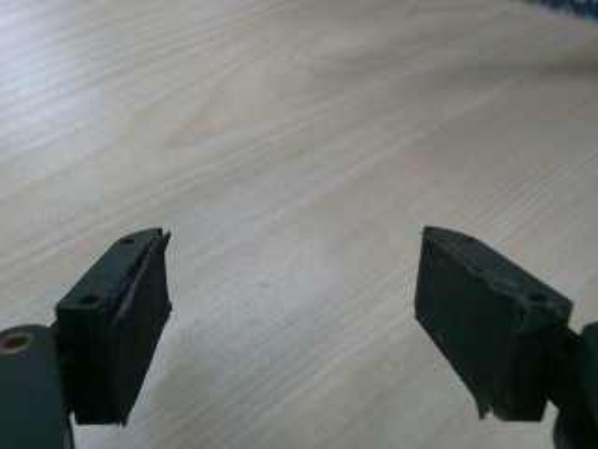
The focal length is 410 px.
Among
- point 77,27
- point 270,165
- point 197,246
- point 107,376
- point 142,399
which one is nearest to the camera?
point 107,376

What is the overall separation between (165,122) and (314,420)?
0.415ft

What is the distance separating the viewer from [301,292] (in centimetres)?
13.7

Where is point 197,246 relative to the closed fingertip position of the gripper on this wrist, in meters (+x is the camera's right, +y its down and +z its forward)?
(-0.035, 0.000, 0.026)

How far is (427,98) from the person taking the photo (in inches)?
7.67

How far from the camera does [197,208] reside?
0.15 m

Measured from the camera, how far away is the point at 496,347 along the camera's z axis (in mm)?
72

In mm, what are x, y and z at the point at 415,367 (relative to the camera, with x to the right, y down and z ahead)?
(36, 44, 129)

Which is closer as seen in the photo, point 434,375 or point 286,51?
point 434,375

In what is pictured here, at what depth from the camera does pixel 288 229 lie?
0.486 ft

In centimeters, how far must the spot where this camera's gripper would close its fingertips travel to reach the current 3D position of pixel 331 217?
4.3

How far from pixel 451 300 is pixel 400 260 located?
0.06 metres

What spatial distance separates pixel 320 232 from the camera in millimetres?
149

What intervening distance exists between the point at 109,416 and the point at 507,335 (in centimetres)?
6.7

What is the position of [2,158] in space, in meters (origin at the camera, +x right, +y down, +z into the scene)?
(-0.115, -0.026, 0.147)

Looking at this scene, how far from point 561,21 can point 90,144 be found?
26.1 centimetres

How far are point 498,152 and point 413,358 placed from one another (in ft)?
0.34

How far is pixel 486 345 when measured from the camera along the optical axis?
75 mm

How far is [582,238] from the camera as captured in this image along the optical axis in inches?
6.44

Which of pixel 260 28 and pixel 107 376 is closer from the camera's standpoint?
pixel 107 376

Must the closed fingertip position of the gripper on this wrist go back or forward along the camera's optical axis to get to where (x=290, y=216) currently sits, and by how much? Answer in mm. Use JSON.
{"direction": "forward", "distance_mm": 38}

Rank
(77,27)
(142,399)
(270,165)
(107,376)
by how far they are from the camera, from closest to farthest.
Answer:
(107,376)
(142,399)
(270,165)
(77,27)

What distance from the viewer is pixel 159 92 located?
0.577 ft

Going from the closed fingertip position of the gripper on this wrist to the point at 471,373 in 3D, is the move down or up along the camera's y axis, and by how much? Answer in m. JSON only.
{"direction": "down", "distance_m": 0.020}

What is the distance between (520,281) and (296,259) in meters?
0.08

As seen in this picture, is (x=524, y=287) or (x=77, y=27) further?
(x=77, y=27)

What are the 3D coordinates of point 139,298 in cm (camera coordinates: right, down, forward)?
(-3.0, 1.4, 7.4)
